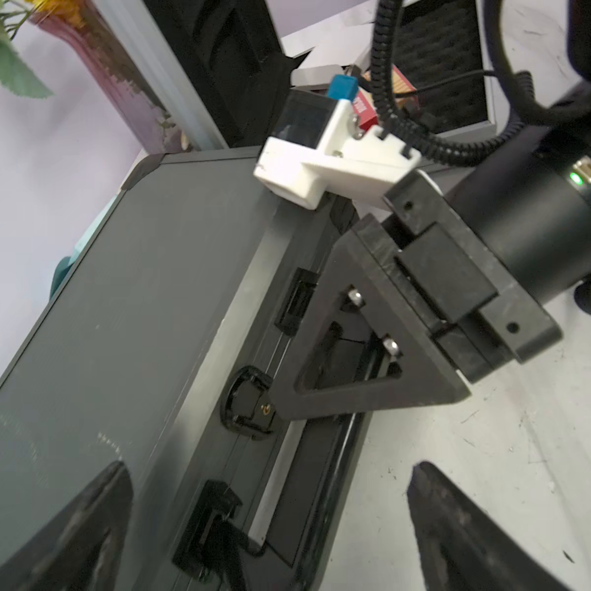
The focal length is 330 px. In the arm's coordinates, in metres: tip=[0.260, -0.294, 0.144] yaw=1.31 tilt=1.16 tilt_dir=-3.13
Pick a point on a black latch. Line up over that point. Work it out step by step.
Black latch: at (211, 523)
Spot straight below the gripper: (398, 508)
Offset right in the picture ≈ -0.084 m
Offset up in the picture ≈ -0.007 m
Picture right, in the arm's axes = (cos(yaw), sin(yaw)) = (cos(1.31), sin(1.31)) = (0.258, 0.966)
Picture up, in the arm's axes = (-sin(yaw), cos(yaw)) = (-0.966, 0.258)
Move = offset right * picture right + offset up * picture up = -0.084 * (0.258, 0.966) + (-0.007) * (-0.966, 0.258) = (-0.015, -0.083) m
Goal = tip + move = (0.260, -0.294) + (-0.015, -0.083) = (0.245, -0.377) m
Length of the move = sqrt((-0.015)^2 + (-0.083)^2) = 0.084 m
Lined up already (within 0.02 m)? 0.084 >= 0.02, so no
